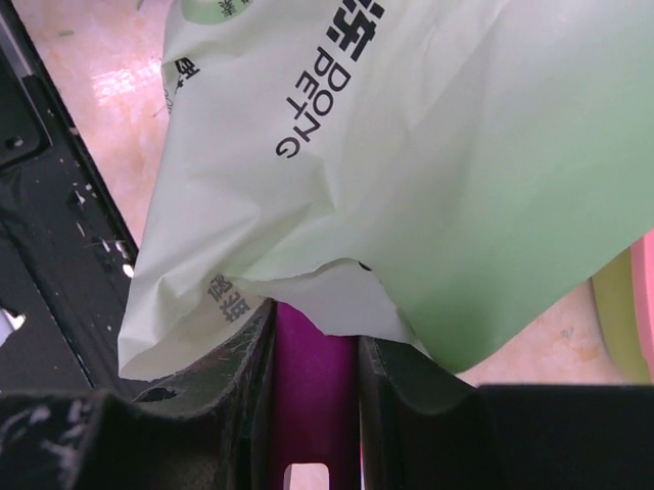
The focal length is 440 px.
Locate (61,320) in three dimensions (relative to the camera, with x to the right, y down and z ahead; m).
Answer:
(-0.183, 0.052, 0.305)

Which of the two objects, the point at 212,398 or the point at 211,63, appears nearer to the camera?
the point at 212,398

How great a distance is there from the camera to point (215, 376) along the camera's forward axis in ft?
0.274

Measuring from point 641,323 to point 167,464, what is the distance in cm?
30.7

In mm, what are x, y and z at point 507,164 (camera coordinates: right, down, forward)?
(36, -16, 87)

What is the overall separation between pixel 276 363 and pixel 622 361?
32.2 centimetres

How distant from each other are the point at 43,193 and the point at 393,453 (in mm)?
318

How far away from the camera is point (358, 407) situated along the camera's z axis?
0.108 m

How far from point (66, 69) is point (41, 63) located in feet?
0.055

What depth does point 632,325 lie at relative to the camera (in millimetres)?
295

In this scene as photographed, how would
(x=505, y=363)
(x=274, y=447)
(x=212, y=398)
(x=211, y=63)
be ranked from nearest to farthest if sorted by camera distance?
1. (x=212, y=398)
2. (x=274, y=447)
3. (x=211, y=63)
4. (x=505, y=363)

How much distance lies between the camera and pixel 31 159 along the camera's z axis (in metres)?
0.298

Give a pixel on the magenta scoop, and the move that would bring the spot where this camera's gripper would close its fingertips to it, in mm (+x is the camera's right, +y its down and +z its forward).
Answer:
[314, 379], offset (-1, 12, -40)

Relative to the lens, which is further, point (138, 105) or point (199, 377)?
point (138, 105)

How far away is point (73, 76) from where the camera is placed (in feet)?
0.988

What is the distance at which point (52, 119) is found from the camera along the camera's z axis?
300 mm

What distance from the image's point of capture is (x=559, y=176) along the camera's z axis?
0.273 ft

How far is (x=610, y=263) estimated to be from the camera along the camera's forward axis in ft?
1.001
